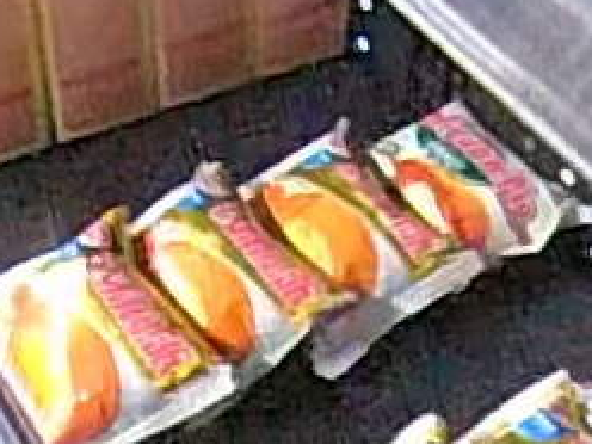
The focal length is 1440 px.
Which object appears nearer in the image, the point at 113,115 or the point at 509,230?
the point at 509,230

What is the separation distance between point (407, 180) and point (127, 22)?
5.50 inches

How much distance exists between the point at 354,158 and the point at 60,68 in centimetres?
14.1

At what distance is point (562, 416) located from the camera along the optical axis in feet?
1.671

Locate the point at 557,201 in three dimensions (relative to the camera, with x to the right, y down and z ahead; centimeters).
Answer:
(10.6, -0.8, 58.6)

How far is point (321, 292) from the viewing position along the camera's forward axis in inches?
21.16

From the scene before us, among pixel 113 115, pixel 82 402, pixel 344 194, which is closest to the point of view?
pixel 82 402

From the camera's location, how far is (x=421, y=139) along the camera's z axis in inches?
23.97

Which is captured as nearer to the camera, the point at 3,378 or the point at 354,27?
the point at 3,378

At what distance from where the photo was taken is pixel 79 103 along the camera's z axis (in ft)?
2.129

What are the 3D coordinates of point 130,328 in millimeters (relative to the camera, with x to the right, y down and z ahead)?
(-60, 38, 520)

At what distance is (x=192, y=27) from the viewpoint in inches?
26.20

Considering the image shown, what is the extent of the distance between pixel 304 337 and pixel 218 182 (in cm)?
8.3

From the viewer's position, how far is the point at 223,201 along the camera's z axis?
0.561 m

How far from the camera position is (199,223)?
0.554m

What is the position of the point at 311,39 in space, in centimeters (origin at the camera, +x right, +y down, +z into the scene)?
(0.7, -8.7, 68.6)

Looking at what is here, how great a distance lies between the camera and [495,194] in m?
0.581

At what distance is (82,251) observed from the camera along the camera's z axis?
0.538m

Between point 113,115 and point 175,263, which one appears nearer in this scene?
point 175,263

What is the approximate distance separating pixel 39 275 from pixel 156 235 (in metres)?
0.049

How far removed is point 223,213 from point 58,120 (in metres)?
0.133

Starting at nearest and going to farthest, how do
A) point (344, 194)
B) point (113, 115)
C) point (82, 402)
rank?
point (82, 402)
point (344, 194)
point (113, 115)
